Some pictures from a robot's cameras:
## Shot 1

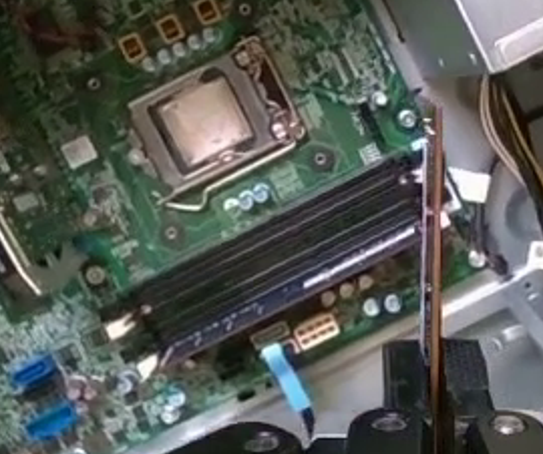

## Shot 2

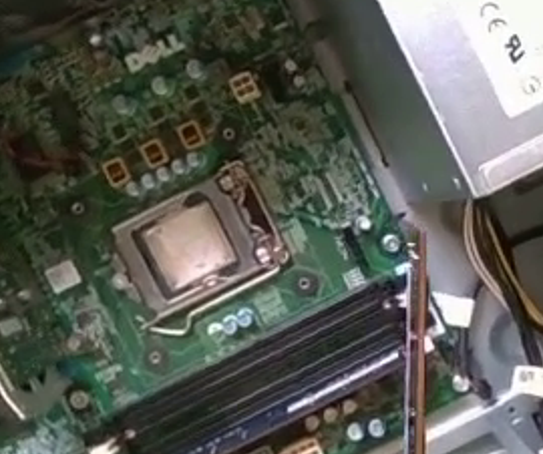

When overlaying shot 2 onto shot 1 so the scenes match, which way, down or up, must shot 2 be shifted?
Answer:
Up
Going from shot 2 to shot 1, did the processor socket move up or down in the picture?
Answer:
Up
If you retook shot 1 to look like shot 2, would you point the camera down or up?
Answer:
Up
